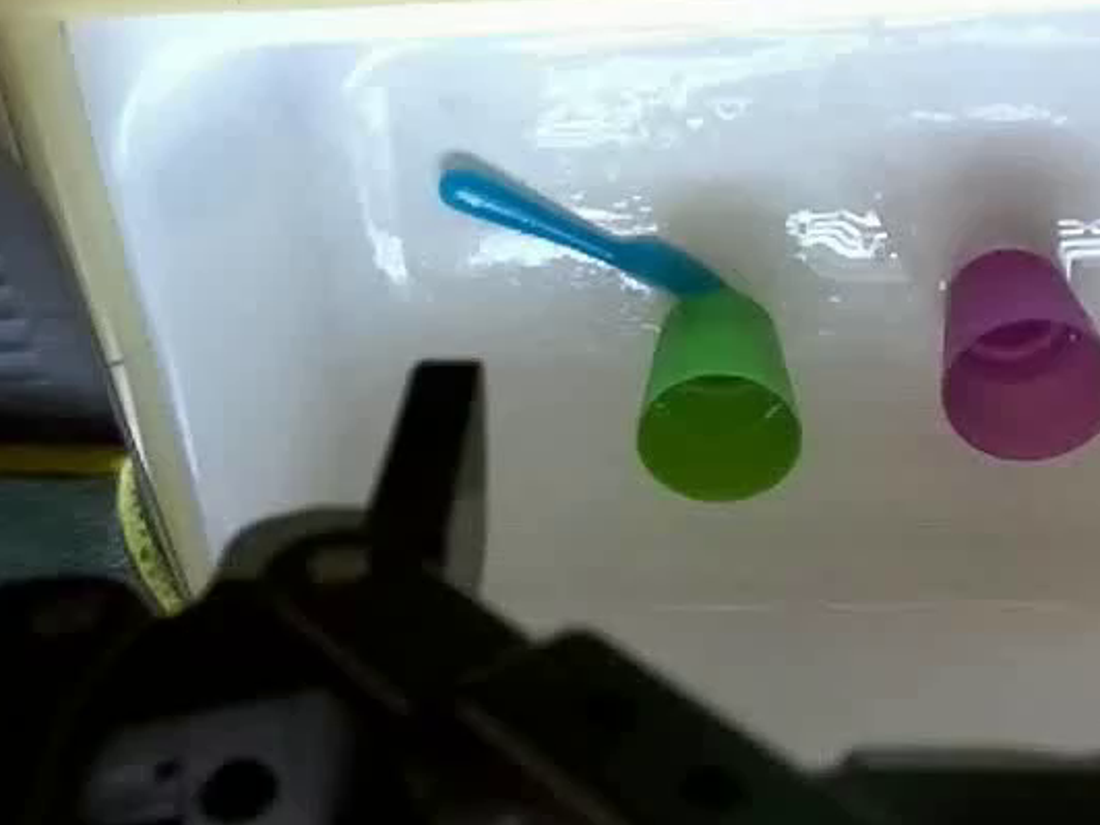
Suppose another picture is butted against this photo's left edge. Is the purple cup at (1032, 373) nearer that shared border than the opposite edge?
no
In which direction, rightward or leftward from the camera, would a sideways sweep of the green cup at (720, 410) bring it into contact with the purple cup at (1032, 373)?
rightward
